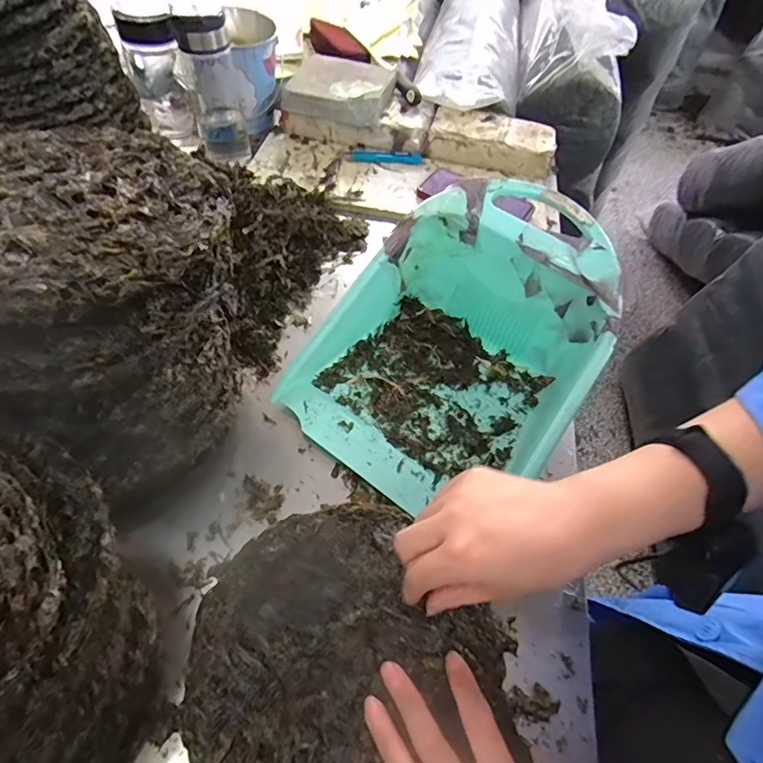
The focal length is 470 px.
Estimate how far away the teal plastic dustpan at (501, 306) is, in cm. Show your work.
Edge pixels: (576, 205), (363, 480)
True span ~ 33.6 cm
Span in the image = sqrt((576 - 363)**2 + (480 - 205)**2) = 348 px
Depth = focal length * true span / span in the image = 470 * 33.6 / 348 = 45.4 cm
